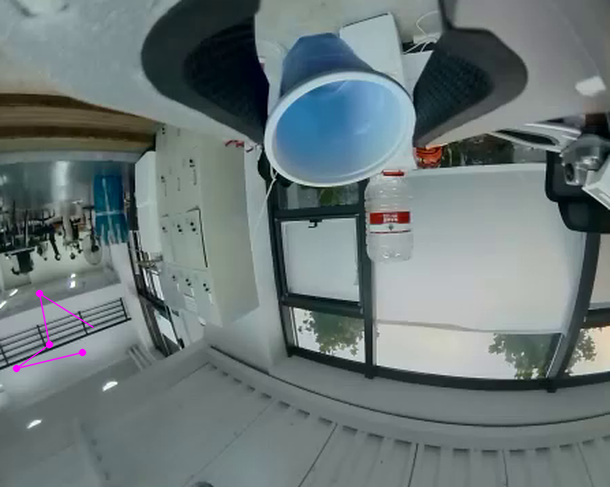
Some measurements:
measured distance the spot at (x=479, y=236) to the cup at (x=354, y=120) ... 5 feet
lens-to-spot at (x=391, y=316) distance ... 5 feet
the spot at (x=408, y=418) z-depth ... 4 feet
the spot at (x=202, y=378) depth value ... 7 feet
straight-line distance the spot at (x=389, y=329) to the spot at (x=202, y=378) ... 7 feet
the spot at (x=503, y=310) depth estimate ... 3 feet
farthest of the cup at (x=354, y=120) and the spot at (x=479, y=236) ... the spot at (x=479, y=236)
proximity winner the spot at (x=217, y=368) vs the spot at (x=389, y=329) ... the spot at (x=389, y=329)
